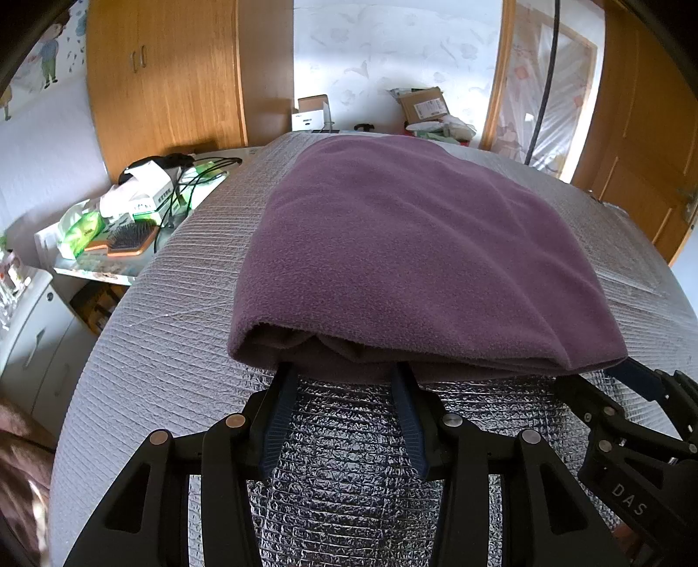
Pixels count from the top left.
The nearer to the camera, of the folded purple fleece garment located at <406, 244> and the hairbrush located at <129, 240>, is the folded purple fleece garment.
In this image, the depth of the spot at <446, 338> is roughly 8.8 centimetres.
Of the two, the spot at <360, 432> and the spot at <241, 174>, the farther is the spot at <241, 174>.
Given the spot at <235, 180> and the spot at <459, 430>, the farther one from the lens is the spot at <235, 180>.
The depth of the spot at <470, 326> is 9.3 centimetres.
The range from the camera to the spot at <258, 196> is 23.8 centimetres.
